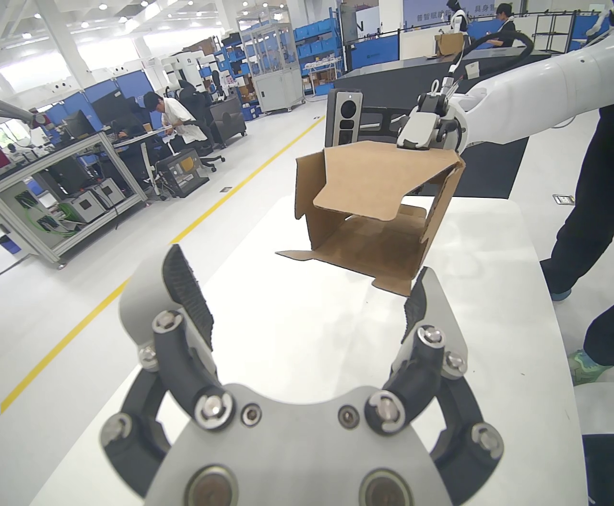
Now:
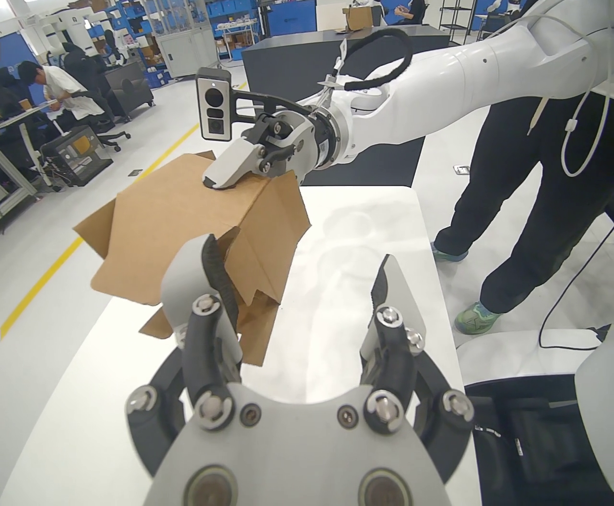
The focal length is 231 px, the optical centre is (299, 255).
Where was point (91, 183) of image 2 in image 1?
[190, 195]
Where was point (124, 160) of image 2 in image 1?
[218, 179]
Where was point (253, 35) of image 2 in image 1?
[337, 71]
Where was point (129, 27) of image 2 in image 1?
[231, 69]
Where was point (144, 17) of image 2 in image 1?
[243, 60]
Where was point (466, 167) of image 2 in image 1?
[568, 197]
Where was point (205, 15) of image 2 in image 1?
[295, 56]
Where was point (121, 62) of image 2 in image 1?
[222, 98]
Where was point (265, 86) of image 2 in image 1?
hidden
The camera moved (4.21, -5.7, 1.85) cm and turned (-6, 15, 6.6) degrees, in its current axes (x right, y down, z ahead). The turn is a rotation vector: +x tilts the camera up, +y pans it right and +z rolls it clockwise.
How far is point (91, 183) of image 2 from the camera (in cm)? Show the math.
In image 1: (190, 195)
Lens distortion: too large to triangulate
Estimated depth ≈ 218.1 cm
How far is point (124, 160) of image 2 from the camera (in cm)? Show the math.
In image 1: (218, 179)
Lens distortion: too large to triangulate
Estimated depth ≈ 241.6 cm
